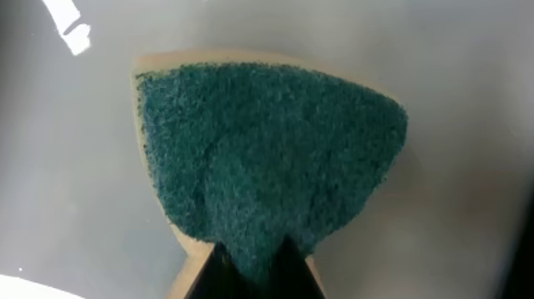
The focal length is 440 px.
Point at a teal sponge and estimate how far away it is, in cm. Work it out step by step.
Position in the image: (274, 138)
Edges: (183, 232), (303, 68)
Size in the image = √((303 − 183)² + (232 − 68)²) = 203 px
Physical size ≈ 4.4 cm
Depth = focal length × physical size / size in the image = 440 × 4.4 / 203 = 9.5 cm
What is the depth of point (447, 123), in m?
0.132
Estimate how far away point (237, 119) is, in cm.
9.3
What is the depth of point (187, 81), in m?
0.094
